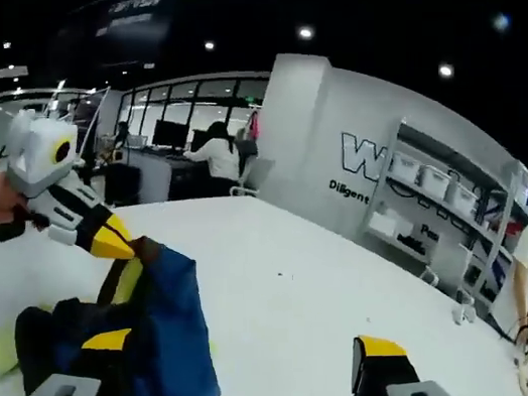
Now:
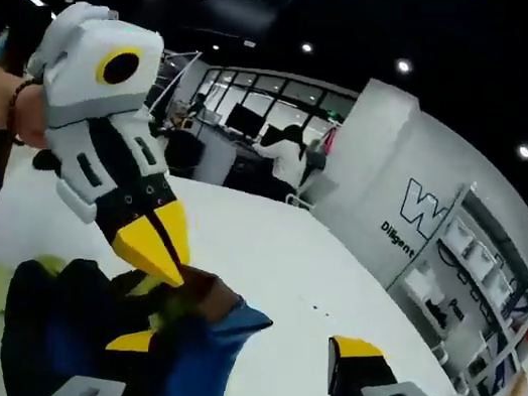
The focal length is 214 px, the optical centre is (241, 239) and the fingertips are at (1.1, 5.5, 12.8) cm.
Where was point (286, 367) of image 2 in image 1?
[270, 332]
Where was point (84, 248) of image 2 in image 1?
[64, 284]
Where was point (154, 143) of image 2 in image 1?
[88, 188]
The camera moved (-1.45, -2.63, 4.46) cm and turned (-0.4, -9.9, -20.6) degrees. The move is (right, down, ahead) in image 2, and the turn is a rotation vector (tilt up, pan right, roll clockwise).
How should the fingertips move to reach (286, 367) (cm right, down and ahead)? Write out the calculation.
Match in image 1: (270, 332)
Lens distortion: too large to triangulate
Depth ≈ 25.1 cm
Right of the camera ≈ 6.3 cm
Down from the camera ≈ 17.5 cm
From the fingertips = (right, down, depth) - fingertips = (6.3, 17.5, 25.1) - (1.1, 5.5, 12.8) = (5.2, 12.0, 12.3) cm
Between the fingers? no
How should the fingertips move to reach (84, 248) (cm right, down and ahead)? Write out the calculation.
Match in image 1: (64, 284)
Lens distortion: too large to triangulate
Depth ≈ 23.1 cm
Right of the camera ≈ -21.2 cm
Down from the camera ≈ 1.1 cm
From the fingertips = (right, down, depth) - fingertips = (-21.2, 1.1, 23.1) - (1.1, 5.5, 12.8) = (-22.3, -4.4, 10.3) cm
Between the fingers? no
